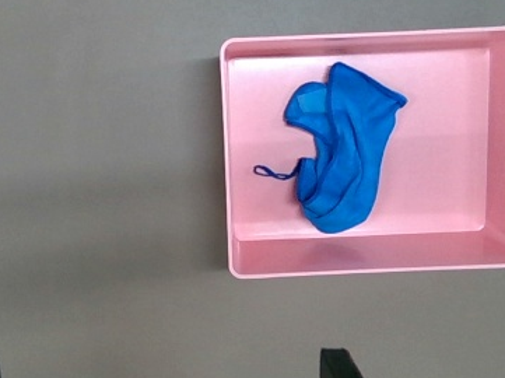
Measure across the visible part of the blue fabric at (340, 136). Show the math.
Real size ≈ 16.7 cm
Edges: (302, 208), (371, 78)
Apparent size = sqrt((371 - 302)^2 + (208 - 78)^2) = 147 px
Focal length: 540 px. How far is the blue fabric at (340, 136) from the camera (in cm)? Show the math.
Depth = focal length * real size / apparent size = 540 * 16.7 / 147 = 61.3 cm
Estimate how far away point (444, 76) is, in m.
0.62
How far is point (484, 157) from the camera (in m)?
0.63
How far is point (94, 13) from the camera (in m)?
0.62
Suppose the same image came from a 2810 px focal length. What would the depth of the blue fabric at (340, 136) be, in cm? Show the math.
Depth = focal length * real size / apparent size = 2810 * 16.7 / 147 = 319.2 cm
